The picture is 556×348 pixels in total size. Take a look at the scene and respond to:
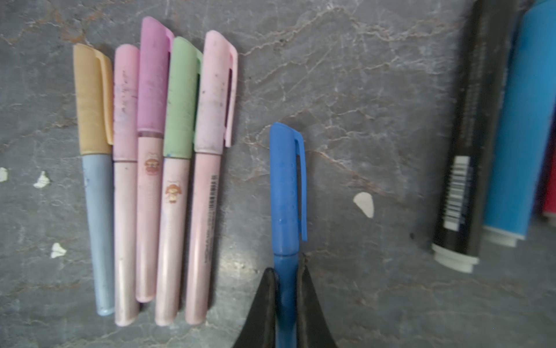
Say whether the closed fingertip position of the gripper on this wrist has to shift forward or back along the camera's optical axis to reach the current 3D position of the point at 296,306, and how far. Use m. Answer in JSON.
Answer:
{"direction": "back", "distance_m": 0.024}

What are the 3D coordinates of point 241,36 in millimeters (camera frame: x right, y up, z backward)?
(-24, 68, -109)

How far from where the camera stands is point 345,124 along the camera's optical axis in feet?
0.331

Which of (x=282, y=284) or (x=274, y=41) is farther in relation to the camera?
(x=274, y=41)

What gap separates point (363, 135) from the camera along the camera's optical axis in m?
0.100

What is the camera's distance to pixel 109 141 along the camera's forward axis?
0.107 m

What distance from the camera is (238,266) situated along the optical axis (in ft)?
0.341

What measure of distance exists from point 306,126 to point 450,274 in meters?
0.095

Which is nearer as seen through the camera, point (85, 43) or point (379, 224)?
point (379, 224)

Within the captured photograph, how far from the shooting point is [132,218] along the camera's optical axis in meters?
0.102

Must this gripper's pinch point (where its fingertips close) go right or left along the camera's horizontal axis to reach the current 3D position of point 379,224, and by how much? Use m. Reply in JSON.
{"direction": "right", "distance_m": 0.048}

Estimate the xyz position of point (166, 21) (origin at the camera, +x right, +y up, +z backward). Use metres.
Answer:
(-0.069, 0.079, -0.114)

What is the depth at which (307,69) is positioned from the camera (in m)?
0.104

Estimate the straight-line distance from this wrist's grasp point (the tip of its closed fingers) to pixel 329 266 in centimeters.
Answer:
2.4

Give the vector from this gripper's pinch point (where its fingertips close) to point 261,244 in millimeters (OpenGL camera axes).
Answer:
(-11, 13, -9)

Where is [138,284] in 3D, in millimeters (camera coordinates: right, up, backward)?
(-76, -57, -101)

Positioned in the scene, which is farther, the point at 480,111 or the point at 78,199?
the point at 78,199

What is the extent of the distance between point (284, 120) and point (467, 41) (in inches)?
3.76

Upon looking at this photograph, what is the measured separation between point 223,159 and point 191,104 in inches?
1.22

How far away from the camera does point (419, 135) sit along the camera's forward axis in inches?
3.80

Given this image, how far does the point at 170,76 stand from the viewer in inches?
3.93

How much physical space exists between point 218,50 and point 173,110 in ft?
0.117

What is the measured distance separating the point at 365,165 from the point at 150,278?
0.401 feet

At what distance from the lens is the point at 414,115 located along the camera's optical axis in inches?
3.83

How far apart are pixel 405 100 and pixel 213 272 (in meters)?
0.130
